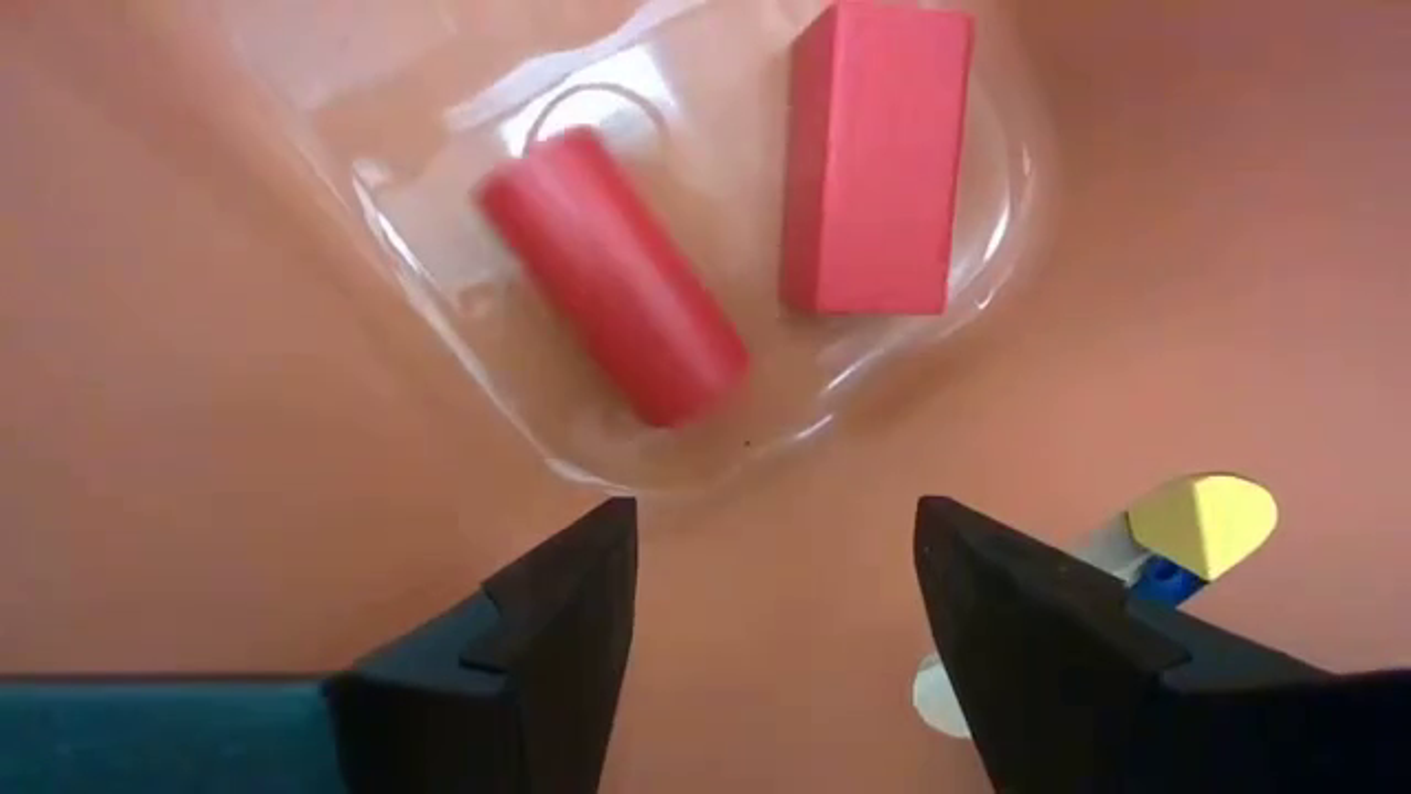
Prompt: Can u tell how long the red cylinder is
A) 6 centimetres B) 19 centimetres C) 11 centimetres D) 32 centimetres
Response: A

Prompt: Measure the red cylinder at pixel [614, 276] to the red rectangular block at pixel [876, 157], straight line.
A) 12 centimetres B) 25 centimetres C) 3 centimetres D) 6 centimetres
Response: D

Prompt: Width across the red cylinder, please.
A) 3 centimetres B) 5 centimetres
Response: A

